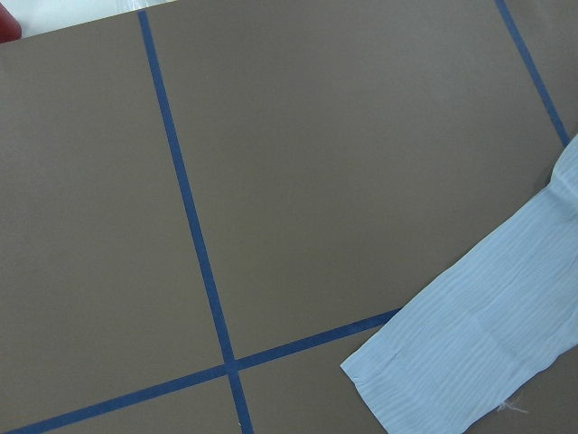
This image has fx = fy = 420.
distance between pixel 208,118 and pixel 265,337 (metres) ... 0.233
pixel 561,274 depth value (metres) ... 0.414
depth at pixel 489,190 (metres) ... 0.434
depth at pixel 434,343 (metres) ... 0.397
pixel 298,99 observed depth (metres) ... 0.453
